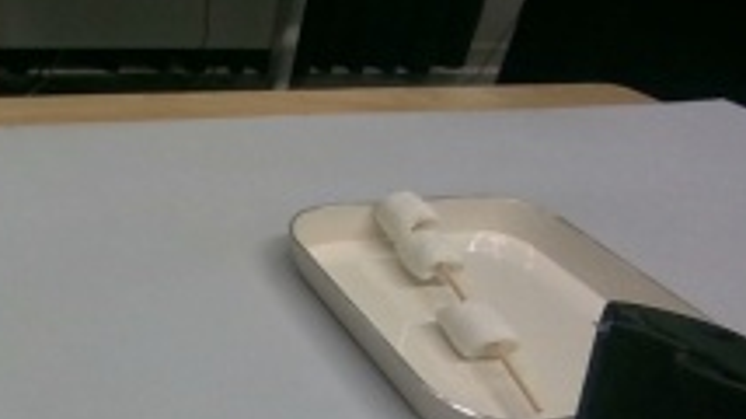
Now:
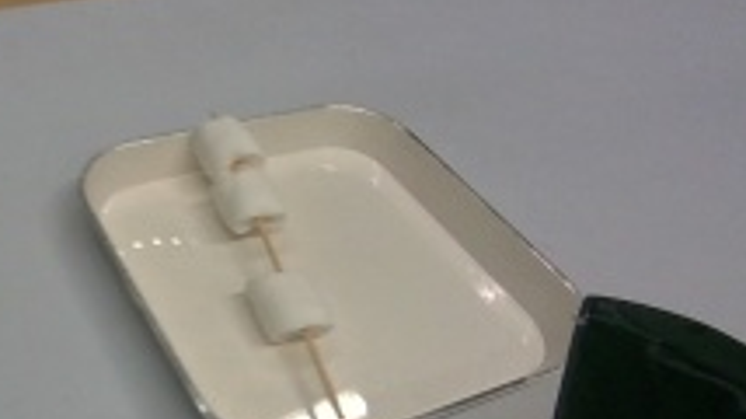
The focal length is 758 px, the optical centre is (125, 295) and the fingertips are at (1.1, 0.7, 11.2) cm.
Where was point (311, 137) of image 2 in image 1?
[473, 221]
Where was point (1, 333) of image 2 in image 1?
[232, 333]
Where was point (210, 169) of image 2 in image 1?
[394, 232]
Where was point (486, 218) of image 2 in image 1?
[643, 282]
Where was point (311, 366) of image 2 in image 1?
[506, 377]
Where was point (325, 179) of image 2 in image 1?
[488, 255]
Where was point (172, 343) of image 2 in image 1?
[389, 342]
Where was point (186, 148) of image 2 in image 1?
[370, 218]
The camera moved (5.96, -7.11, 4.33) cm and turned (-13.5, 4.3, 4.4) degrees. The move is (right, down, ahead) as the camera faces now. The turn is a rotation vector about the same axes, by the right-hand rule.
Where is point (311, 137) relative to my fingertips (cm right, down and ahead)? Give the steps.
Match in image 1: (473, 221)
Lens distortion: small
Corrected for the turn = (473, 221) rotated by (13.5, -4.3, -4.4) degrees = (410, 13)
Shift in y = 13 - 137 = -124 px
Pixels from centre = 13 - 295 = -282 px
Depth = (focal length * move down - pixels from centre * move ahead) / shift = (758 * (-7.11) - (-282) * 4.33) / (-124) = (-5389.38 - (-1221.06)) / (-124) = -4168.32 / (-124) = 33.6 cm
Right of the camera = (x - centre x) * depth / focal length = (311 - 125) * 33.6 / 758 = 8.2 cm
Down from the camera = (y - centre y) * depth / focal length = (137 - 295) * 33.6 / 758 = -7.0 cm
From the fingertips = (right, down, depth) - fingertips = (8.2, -7.0, 33.6) - (1.1, 0.7, 11.2) = (7.1, -7.7, 22.4) cm
Would closing now pinch that exact spot? no
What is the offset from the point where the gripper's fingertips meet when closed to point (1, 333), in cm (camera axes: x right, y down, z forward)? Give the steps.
Match in image 1: (232, 333)
Lens distortion: small
Corrected for the turn = (232, 333) rotated by (13.5, -4.3, -4.4) degrees = (171, 147)
Shift in y = 147 - 333 = -186 px
Pixels from centre = 147 - 295 = -148 px
Depth = (focal length * move down - pixels from centre * move ahead) / shift = (758 * (-7.11) - (-148) * 4.33) / (-186) = (-5389.38 - (-640.84)) / (-186) = -4748.54 / (-186) = 25.5 cm
Right of the camera = (x - centre x) * depth / focal length = (1 - 125) * 25.5 / 758 = -4.2 cm
Down from the camera = (y - centre y) * depth / focal length = (333 - 295) * 25.5 / 758 = 1.3 cm
From the fingertips = (right, down, depth) - fingertips = (-4.2, 1.3, 25.5) - (1.1, 0.7, 11.2) = (-5.3, 0.6, 14.3) cm
Would closing now pinch that exact spot? no
